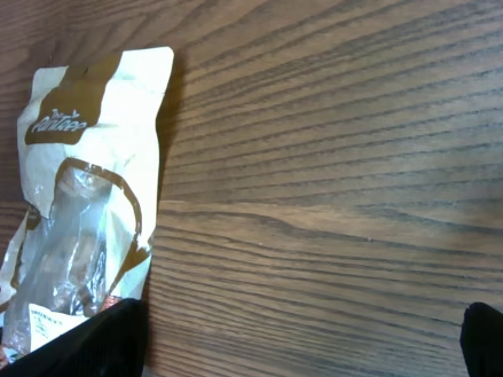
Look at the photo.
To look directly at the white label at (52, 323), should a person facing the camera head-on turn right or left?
right

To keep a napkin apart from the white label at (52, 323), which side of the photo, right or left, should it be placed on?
right

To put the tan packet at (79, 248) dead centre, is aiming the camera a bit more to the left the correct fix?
yes

